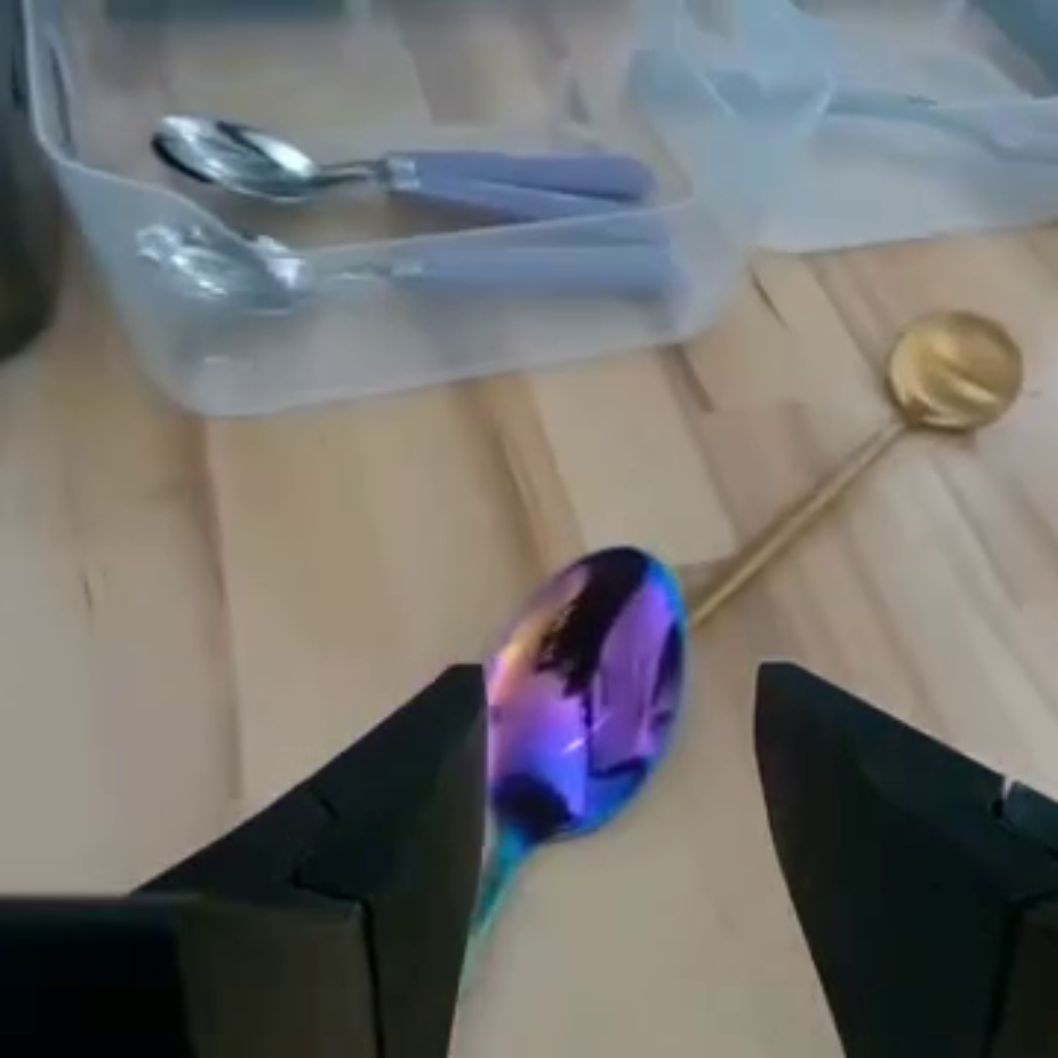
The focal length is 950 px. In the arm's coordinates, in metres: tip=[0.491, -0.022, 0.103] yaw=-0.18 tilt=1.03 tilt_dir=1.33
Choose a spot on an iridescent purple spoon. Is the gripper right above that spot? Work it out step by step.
Iridescent purple spoon: at (598, 697)
Spot straight below the gripper: (545, 945)
Offset right in the image: about 0.009 m
Offset up in the image: about 0.042 m
Image right, in the arm's axes = (cos(yaw), sin(yaw)) = (cos(-0.18), sin(-0.18)) = (0.984, -0.179)
Image up, in the arm's axes = (-sin(yaw), cos(yaw)) = (0.179, 0.984)
Move = offset right * image right + offset up * image up = 0.009 * (0.984, -0.179) + 0.042 * (0.179, 0.984) = (0.016, 0.040) m
Goal = tip + move = (0.491, -0.022) + (0.016, 0.040) = (0.507, 0.018) m
Distance to move = sqrt(0.016^2 + 0.040^2) = 0.043 m
Lined up (within 0.02 m)? 0.043 >= 0.02, so no
